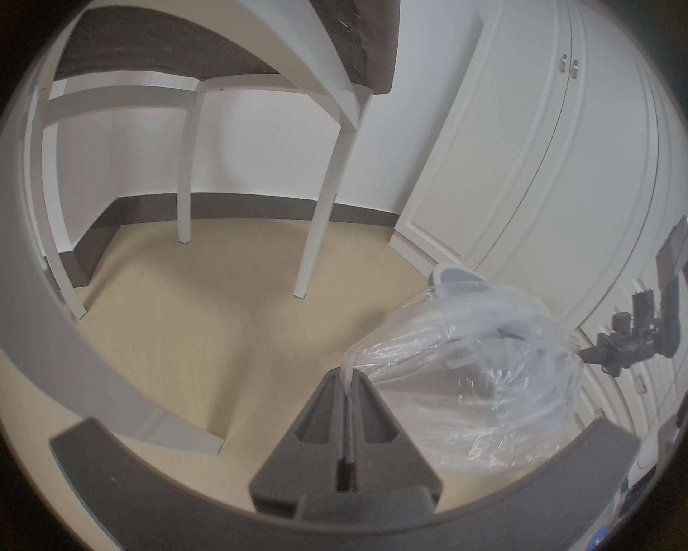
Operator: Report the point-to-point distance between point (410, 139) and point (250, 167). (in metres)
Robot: 0.767 m.
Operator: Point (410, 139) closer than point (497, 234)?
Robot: No.
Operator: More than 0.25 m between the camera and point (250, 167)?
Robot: Yes.
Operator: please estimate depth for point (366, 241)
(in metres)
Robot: 0.828 m.
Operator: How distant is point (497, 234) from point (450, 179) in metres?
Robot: 0.268 m.
